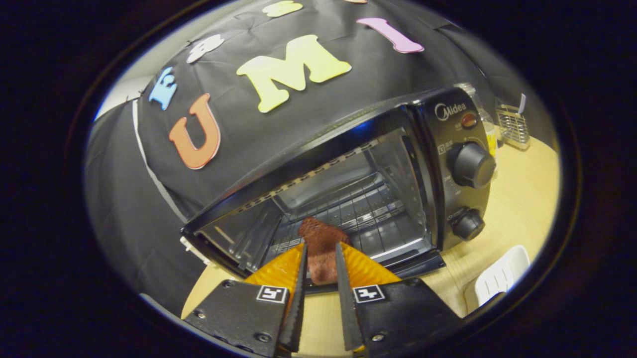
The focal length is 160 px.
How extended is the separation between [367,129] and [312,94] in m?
0.451

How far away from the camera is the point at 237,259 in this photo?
0.183 m

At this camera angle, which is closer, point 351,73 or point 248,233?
point 248,233

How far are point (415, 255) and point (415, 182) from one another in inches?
3.96

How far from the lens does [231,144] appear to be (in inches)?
19.86

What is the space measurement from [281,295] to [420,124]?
5.17 inches

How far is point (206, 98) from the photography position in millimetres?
427

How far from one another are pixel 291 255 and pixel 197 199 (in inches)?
27.80

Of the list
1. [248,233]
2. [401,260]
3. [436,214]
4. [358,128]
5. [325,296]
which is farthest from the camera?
[248,233]

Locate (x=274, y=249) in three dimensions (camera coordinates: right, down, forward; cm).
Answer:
(-8.4, 13.8, 26.0)

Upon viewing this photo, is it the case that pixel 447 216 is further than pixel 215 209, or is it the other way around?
pixel 215 209

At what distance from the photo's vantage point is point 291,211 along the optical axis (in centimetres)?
36.5

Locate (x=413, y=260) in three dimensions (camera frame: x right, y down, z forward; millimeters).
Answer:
(104, 99, 135)

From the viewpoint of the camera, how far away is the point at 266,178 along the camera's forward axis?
10.5 centimetres

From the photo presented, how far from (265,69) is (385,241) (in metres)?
0.648

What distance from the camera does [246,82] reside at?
16.75 inches

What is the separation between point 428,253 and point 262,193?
0.603 feet

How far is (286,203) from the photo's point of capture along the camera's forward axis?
36.9 centimetres

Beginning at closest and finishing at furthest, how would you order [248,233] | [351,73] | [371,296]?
[371,296] → [248,233] → [351,73]

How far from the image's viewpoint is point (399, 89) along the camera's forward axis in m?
0.384

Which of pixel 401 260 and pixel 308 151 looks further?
pixel 401 260

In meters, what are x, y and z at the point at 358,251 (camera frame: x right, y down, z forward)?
(0.030, 0.064, 0.116)

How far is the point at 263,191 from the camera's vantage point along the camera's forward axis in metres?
0.111
